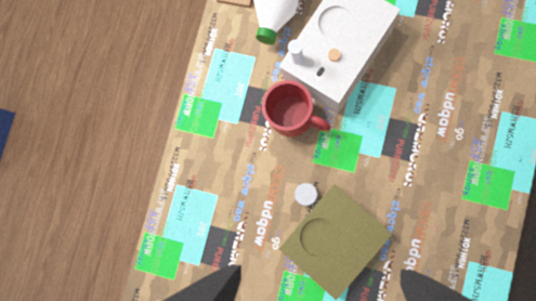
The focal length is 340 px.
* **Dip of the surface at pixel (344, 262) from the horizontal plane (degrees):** 0
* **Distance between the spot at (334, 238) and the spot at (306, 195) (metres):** 0.073
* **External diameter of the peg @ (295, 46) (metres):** 0.018
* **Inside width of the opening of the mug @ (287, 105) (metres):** 0.062
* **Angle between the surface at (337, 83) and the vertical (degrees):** 90
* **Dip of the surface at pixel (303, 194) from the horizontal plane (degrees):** 0
